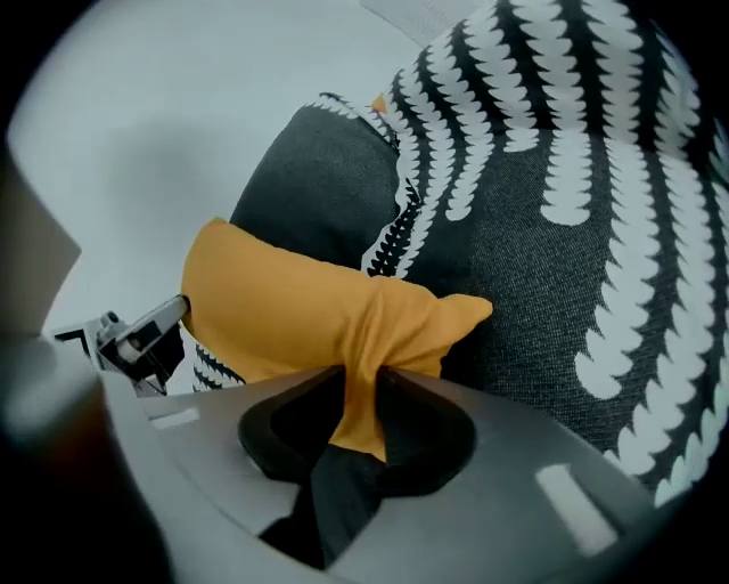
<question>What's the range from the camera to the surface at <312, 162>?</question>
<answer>249 mm</answer>
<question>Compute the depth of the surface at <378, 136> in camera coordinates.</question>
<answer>256 mm</answer>
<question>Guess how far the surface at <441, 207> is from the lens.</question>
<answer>233 mm</answer>
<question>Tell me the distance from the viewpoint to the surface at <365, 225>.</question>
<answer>285 mm</answer>
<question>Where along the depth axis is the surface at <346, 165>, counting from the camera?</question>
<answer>264 mm</answer>
